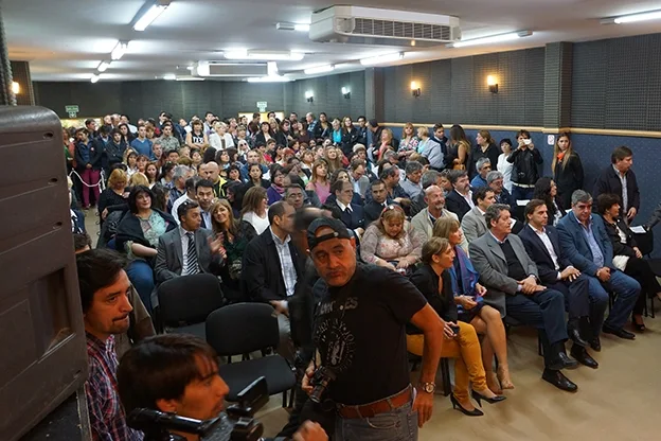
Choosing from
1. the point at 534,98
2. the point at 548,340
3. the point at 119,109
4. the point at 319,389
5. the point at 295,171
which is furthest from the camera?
the point at 119,109

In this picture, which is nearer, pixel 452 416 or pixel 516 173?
pixel 452 416

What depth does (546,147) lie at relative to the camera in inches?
340

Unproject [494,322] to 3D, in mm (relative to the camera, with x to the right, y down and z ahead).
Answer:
(1149, 718, 3871)

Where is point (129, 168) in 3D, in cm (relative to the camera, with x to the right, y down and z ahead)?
(-292, -76, 801)

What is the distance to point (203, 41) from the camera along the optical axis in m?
7.38

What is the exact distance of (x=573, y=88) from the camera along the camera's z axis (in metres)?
8.27

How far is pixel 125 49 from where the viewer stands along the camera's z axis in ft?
25.9

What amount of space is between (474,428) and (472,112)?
794 cm

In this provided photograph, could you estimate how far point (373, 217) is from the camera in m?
5.54

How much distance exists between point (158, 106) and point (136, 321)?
1617 cm

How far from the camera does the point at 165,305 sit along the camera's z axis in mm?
3717

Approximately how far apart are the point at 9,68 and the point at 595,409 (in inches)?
146

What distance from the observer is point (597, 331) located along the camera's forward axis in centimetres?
443

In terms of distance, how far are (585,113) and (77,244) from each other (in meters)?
7.41

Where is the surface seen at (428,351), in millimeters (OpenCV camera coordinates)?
(376, 502, 2117)

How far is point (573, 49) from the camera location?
819cm

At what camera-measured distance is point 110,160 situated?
1094 cm

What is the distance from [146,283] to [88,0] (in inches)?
92.8

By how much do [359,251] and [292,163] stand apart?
11.2 feet

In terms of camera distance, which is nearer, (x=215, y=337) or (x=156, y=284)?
(x=215, y=337)

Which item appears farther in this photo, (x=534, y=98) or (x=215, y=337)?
(x=534, y=98)

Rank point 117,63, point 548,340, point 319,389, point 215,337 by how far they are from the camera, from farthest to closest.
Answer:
1. point 117,63
2. point 548,340
3. point 215,337
4. point 319,389
